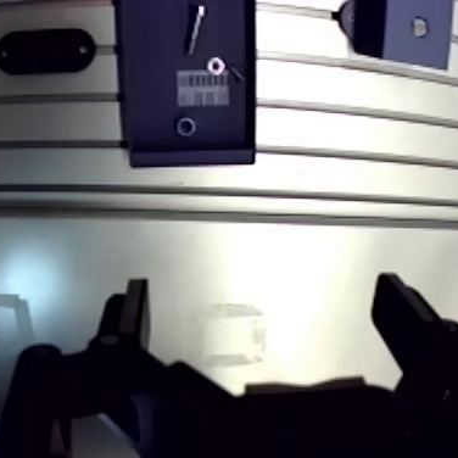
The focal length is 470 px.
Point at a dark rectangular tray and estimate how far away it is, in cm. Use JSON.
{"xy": [154, 121], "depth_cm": 46.2}
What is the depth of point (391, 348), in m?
0.150
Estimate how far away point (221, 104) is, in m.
0.456
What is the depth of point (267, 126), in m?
0.474
